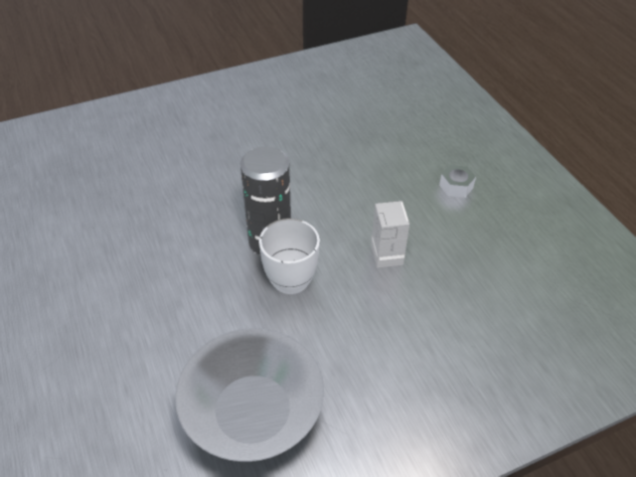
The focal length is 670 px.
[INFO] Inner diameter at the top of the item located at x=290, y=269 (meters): 0.061 m
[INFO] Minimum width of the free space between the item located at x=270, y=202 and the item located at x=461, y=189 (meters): 0.216 m
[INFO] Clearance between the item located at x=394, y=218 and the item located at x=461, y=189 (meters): 0.110 m
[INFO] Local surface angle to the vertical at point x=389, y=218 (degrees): 90 deg
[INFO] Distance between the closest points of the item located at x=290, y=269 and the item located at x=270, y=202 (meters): 0.004 m
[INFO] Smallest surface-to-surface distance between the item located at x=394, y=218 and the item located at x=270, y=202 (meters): 0.096 m
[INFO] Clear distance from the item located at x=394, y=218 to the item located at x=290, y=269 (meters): 0.071 m
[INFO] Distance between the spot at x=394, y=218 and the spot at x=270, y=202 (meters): 0.139 m
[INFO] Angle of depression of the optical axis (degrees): 48 deg
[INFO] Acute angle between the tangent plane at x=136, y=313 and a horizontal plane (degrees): 0 deg
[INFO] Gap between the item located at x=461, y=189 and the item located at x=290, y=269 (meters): 0.215 m
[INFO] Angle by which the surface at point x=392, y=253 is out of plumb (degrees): 0 deg
